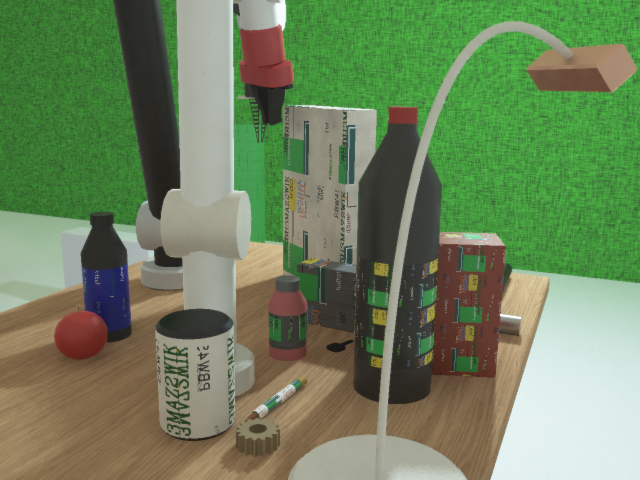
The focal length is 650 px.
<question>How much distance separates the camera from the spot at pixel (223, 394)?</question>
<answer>Approx. 62.4 centimetres.</answer>
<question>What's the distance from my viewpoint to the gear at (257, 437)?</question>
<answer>Approx. 59.8 centimetres.</answer>
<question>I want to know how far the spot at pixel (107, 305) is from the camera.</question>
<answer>Approx. 84.5 centimetres.</answer>
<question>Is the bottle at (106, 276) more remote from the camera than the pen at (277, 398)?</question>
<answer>Yes.</answer>
